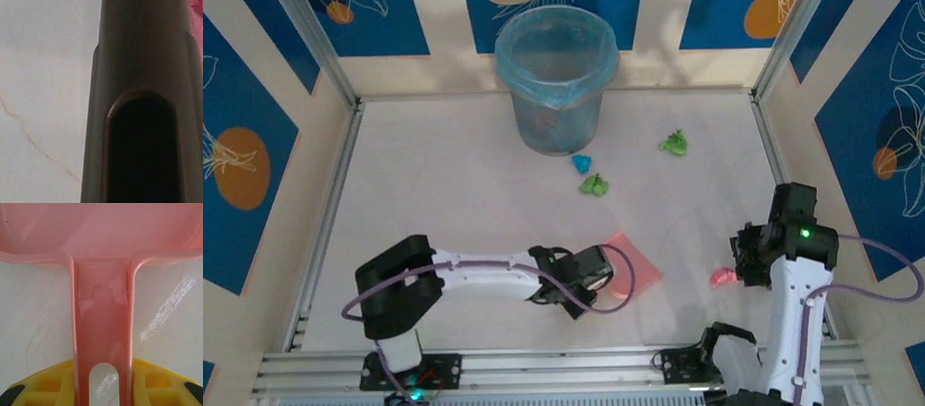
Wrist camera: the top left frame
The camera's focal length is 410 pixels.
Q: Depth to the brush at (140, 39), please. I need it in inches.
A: 3 inches
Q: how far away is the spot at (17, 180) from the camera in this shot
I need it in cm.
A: 33 centimeters
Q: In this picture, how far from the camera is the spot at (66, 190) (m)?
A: 0.31 meters
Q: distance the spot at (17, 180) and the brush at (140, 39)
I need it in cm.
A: 27 centimeters
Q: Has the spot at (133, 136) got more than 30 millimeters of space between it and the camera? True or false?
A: true
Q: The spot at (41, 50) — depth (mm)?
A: 275 millimeters
